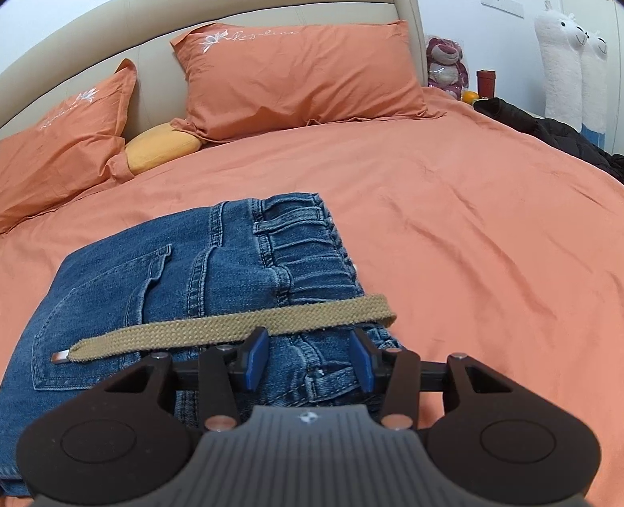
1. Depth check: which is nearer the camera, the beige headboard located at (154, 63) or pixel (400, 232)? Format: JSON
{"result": "pixel (400, 232)"}
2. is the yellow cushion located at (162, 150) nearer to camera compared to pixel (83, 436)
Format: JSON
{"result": false}
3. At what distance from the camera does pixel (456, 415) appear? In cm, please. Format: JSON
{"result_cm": 5}
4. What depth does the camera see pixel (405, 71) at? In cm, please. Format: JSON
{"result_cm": 67}
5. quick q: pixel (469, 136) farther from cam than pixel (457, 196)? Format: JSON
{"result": true}
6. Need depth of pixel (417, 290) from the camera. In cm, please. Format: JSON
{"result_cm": 22}
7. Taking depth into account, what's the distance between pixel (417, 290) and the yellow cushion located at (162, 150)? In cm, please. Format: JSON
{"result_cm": 66}
